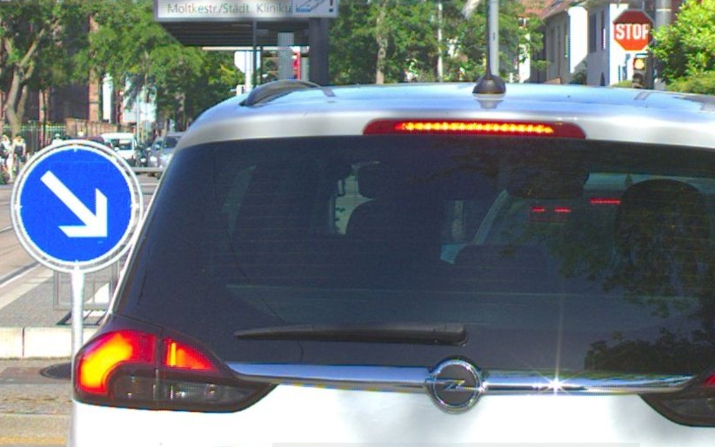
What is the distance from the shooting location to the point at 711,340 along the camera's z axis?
572 centimetres

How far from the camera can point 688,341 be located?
19.0 ft

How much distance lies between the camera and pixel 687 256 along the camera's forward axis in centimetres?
586

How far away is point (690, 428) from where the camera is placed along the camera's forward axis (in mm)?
5788
